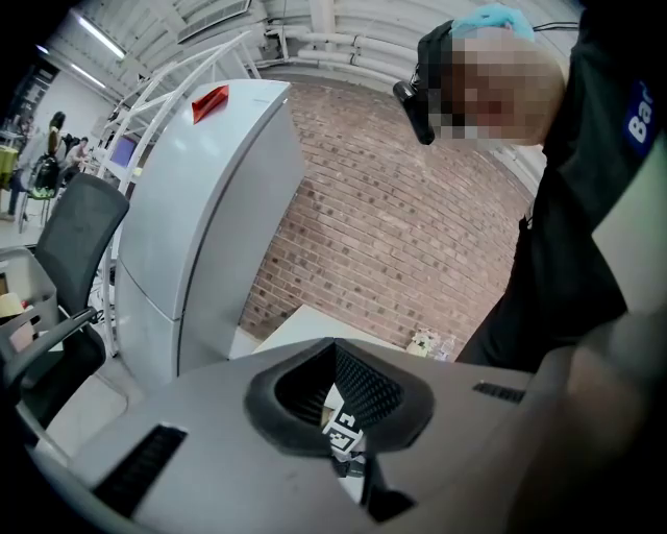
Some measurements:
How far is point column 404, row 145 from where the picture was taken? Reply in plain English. The scene depth at point column 404, row 145 is 90.0cm.
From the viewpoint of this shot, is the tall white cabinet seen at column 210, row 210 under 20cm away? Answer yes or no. no
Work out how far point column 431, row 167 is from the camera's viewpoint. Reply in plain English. Relative to the camera, point column 431, row 167 sits at a depth of 89.5cm.
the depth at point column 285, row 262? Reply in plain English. Point column 285, row 262 has a depth from the camera of 95.1cm.
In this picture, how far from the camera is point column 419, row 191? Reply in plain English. The z-distance from the camera to point column 419, row 191 is 90.2cm.
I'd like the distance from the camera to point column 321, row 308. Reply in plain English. Relative to the camera, point column 321, row 308 sits at a depth of 94.4cm.
